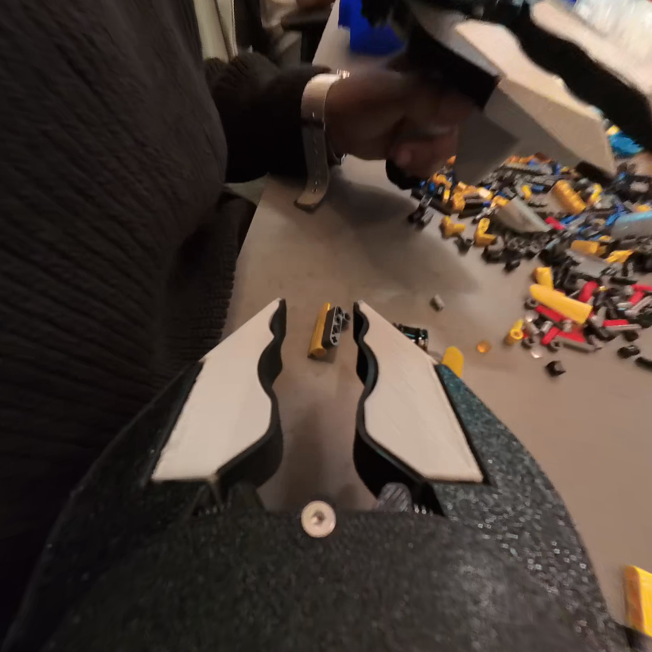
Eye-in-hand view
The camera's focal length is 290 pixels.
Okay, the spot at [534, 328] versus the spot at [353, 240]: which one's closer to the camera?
spot at [534, 328]
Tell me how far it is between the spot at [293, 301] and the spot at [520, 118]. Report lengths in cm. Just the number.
15.5
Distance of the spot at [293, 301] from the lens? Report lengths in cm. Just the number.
21.3
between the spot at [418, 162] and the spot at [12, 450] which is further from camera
spot at [418, 162]
